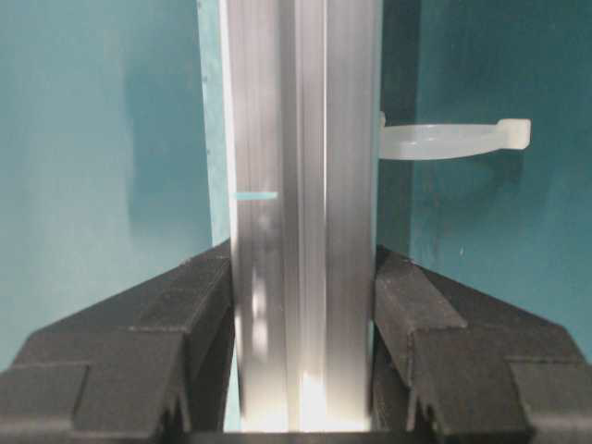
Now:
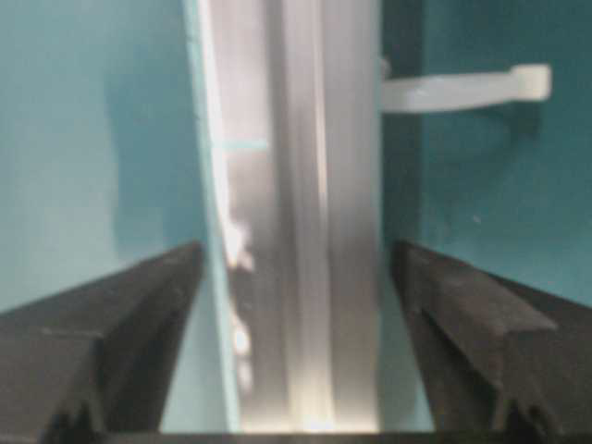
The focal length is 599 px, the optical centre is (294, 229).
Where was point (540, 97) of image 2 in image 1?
[522, 147]
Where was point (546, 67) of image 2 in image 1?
[526, 121]
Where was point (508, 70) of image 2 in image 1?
[495, 123]
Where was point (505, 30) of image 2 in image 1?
[495, 86]
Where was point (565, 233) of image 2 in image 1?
[540, 267]
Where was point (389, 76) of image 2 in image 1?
[386, 125]
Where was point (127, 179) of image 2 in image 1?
[144, 205]
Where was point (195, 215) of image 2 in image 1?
[205, 238]
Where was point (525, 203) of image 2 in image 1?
[505, 240]
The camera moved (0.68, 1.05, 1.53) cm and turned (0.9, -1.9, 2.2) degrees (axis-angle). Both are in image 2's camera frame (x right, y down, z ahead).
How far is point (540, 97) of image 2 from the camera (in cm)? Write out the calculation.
Match in image 1: (522, 147)
Lens distortion: small
With the camera's turn undone = (522, 147) rotated by (-0.9, 1.9, -2.2) degrees = (541, 146)
Parallax in y = 146 - 97 = 49 px
Pixels from centre = 146 - 229 = -83 px
Depth = (focal length × move down - pixels from centre × move ahead) / parallax = (599 × 1.05 - (-83) × 1.53) / 49 = (628.95 - (-126.99)) / 49 = 755.94 / 49 = 15.4 cm
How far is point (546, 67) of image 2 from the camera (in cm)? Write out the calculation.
Match in image 1: (526, 121)
Lens distortion: small
With the camera's turn undone = (526, 121) rotated by (-0.9, 1.9, -2.2) degrees = (544, 120)
Parallax in y = 120 - 67 = 53 px
Pixels from centre = 120 - 229 = -109 px
Depth = (focal length × move down - pixels from centre × move ahead) / parallax = (599 × 1.05 - (-109) × 1.53) / 53 = (628.95 - (-166.77)) / 53 = 795.72 / 53 = 15.0 cm
